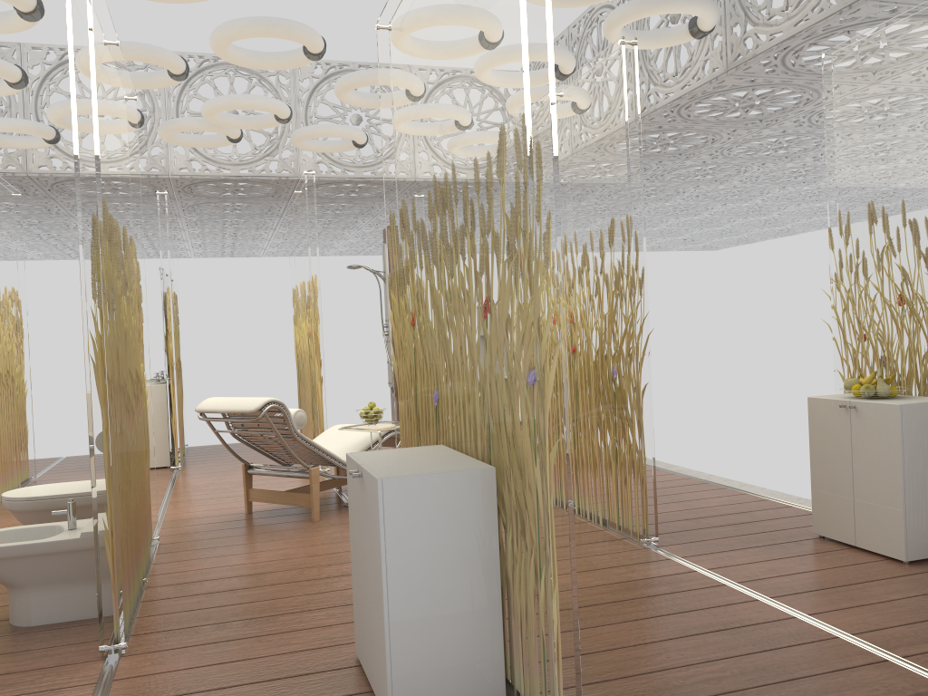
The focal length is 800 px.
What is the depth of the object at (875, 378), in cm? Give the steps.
Edges: (860, 379), (891, 380)
Physical size ≈ 15.5 cm
Apparent size = sqrt((891 - 860)^2 + (380 - 379)^2) = 31 px
Distance from the camera = focal length * physical size / apparent size = 800 * 15.5 / 31 = 400.0 cm
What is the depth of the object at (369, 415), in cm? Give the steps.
Edges: (359, 414), (383, 414)
Physical size ≈ 16.4 cm
Apparent size = 383 - 359 = 24 px
Distance from the camera = focal length * physical size / apparent size = 800 * 16.4 / 24 = 546.7 cm
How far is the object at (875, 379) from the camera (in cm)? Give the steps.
Edges: (860, 379), (895, 378)
Physical size ≈ 17.6 cm
Apparent size = sqrt((895 - 860)^2 + (379 - 378)^2) = 35 px
Distance from the camera = focal length * physical size / apparent size = 800 * 17.6 / 35 = 402.3 cm
